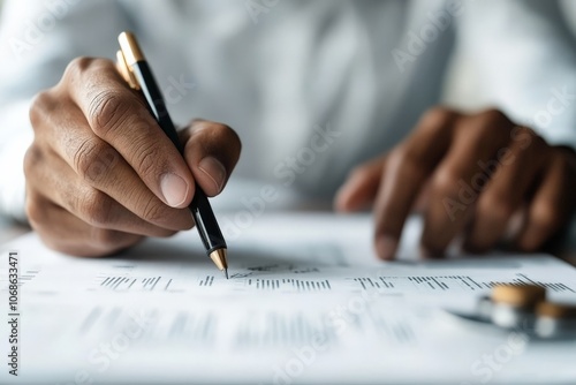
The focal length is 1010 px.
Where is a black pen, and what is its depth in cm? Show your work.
Location: (160, 113)
Endpoints: (123, 32), (227, 277)
Size in pixels = sqrt((227 - 123)^2 + (277 - 32)^2) = 266 px
Physical size ≈ 13.1 cm
Distance from the camera = focal length * physical size / size in pixels = 1010 * 13.1 / 266 = 49.7 cm
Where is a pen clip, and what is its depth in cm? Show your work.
Location: (126, 70)
Endpoints: (116, 52), (137, 90)
Size in pixels = sqrt((137 - 116)^2 + (90 - 52)^2) = 43 px
Physical size ≈ 2.2 cm
Distance from the camera = focal length * physical size / size in pixels = 1010 * 2.2 / 43 = 51.7 cm
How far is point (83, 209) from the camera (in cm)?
49.7
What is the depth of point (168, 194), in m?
0.465
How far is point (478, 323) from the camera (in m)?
0.411
